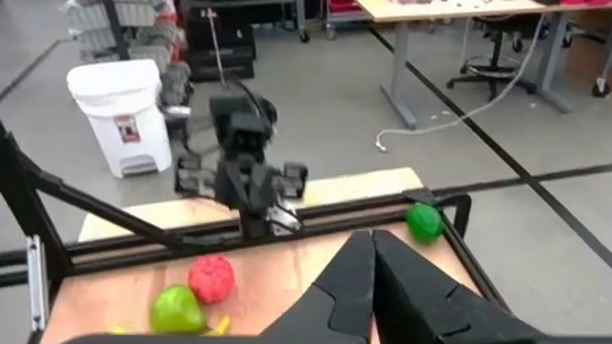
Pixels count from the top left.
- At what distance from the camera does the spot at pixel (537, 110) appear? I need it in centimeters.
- approximately 302.0 centimeters
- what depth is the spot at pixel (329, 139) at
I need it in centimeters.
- approximately 283.4 centimeters
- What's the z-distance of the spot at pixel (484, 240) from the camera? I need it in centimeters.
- approximately 197.2 centimeters
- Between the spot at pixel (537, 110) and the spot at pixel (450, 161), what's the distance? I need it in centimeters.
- approximately 102.6 centimeters
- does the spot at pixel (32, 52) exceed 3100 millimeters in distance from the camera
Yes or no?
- yes
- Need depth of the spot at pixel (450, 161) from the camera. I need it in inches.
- approximately 99.9 inches
